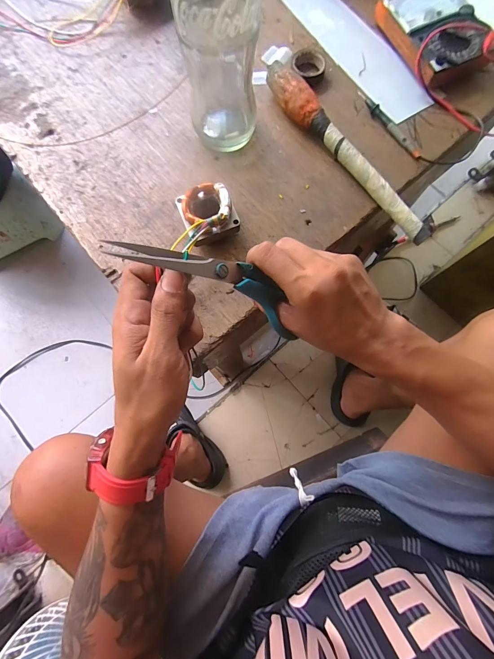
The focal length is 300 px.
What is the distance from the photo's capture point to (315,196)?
15.12 inches

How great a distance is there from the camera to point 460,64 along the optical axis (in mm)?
401

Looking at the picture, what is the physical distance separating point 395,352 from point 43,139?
1.649ft

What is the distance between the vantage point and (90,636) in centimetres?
23.8

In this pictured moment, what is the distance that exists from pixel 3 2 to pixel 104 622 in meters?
0.80

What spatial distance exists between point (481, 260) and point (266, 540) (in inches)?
27.41

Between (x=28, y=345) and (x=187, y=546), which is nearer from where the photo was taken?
(x=187, y=546)

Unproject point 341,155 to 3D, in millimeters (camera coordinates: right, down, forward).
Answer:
(117, -216, 378)

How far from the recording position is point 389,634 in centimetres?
21.9

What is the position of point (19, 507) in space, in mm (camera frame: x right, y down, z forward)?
(-216, 169, 289)

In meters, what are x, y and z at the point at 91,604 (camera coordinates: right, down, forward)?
(-0.122, 0.216, 0.240)

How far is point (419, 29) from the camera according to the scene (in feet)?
1.35

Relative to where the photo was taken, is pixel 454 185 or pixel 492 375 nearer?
pixel 492 375

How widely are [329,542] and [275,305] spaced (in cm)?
26.9

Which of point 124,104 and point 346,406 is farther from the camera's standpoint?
point 346,406

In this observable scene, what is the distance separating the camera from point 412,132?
40.6 centimetres

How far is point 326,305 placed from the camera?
23.4cm

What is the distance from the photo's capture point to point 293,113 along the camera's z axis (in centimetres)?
38.8

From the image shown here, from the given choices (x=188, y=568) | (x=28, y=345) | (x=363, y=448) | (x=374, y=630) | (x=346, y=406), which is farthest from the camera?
(x=28, y=345)

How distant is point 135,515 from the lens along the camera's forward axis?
0.786 ft

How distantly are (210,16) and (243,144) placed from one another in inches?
5.80

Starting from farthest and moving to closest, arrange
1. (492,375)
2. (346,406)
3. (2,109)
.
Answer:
(346,406) > (2,109) > (492,375)

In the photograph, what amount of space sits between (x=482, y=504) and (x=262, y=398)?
20.31 inches
